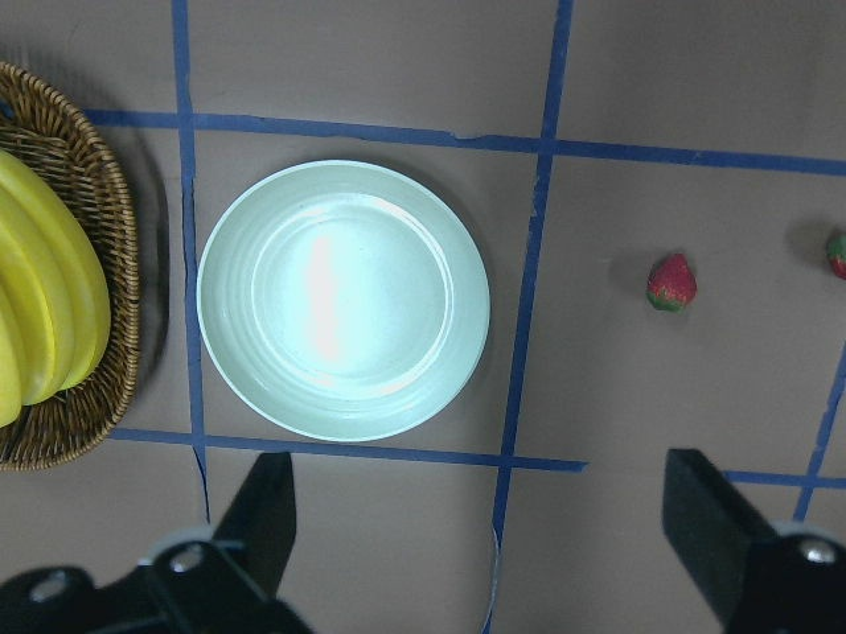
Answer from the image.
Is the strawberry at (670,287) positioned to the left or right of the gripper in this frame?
right
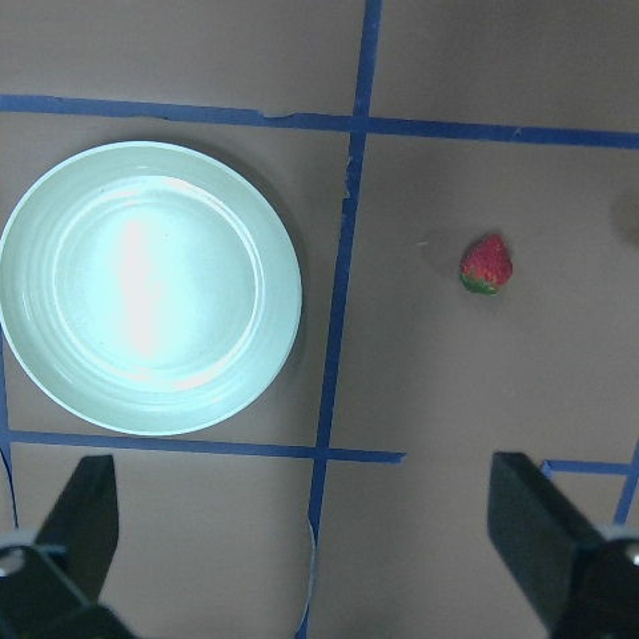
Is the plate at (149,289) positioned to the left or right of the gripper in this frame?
left
